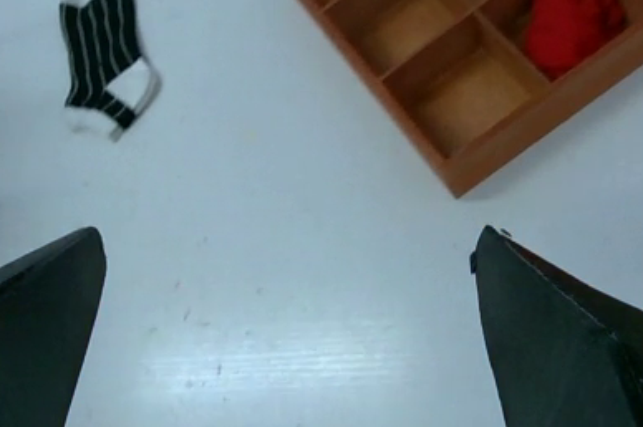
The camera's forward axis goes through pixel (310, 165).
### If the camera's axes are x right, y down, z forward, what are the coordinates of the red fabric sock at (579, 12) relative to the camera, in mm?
179, -102, 429

